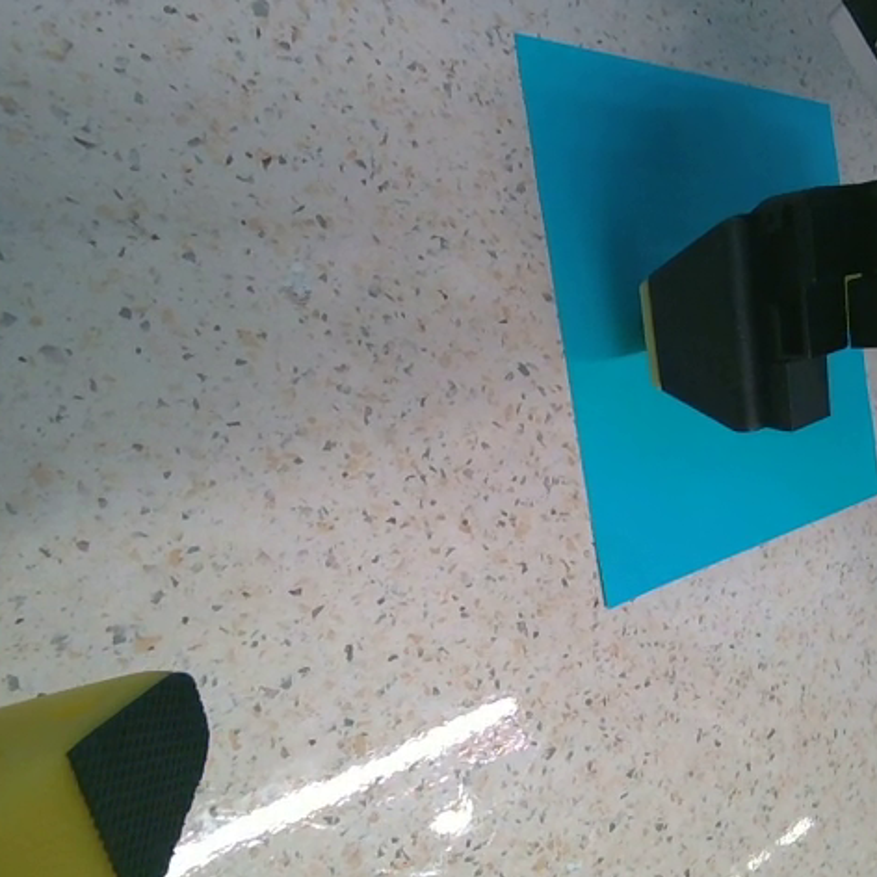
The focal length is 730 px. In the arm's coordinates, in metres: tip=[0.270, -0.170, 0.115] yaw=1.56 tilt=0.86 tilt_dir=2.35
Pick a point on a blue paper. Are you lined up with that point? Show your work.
Blue paper: at (651, 153)
Spot straight below the gripper: (276, 616)
Error right in the image ≈ 0.130 m
Error up in the image ≈ 0.158 m
Image right, in the arm's axes = (cos(yaw), sin(yaw)) = (cos(1.56), sin(1.56)) = (0.011, 1.000)
Image up, in the arm's axes = (-sin(yaw), cos(yaw)) = (-1.000, 0.011)
Move = error right × image right + error up × image up = 0.130 × (0.011, 1.000) + 0.158 × (-1.000, 0.011) = (-0.157, 0.132) m
New position = tip + move = (0.270, -0.170) + (-0.157, 0.132) = (0.113, -0.038) m
Length of the move = √((-0.157)² + 0.132²) = 0.205 m
Lined up (within 0.02 m)? 0.205 ≥ 0.02, so no
